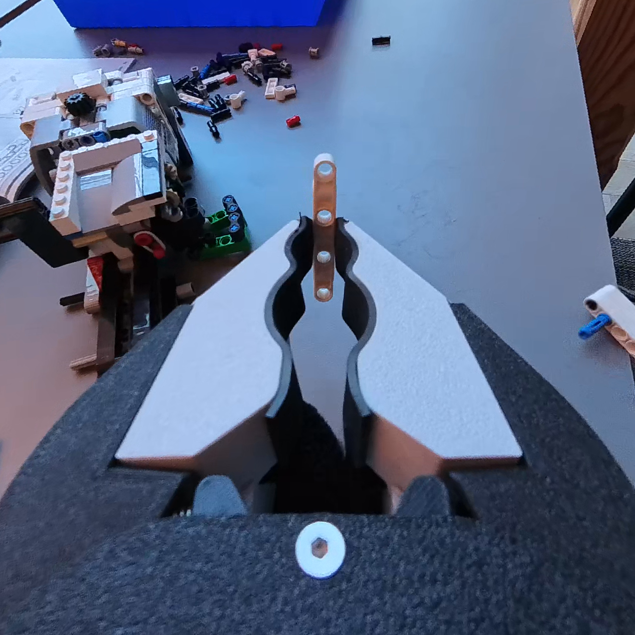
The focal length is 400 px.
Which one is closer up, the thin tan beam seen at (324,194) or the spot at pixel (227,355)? the spot at pixel (227,355)
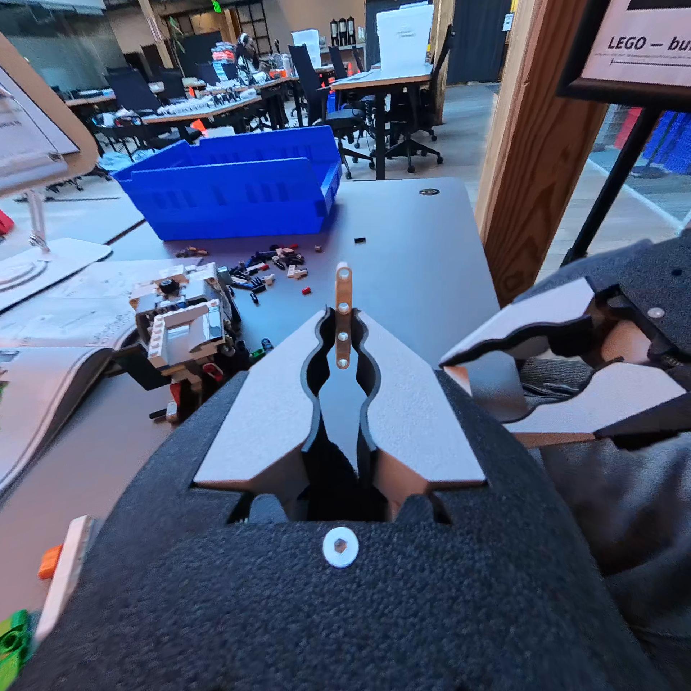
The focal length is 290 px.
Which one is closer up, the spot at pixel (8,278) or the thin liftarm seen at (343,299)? the thin liftarm seen at (343,299)
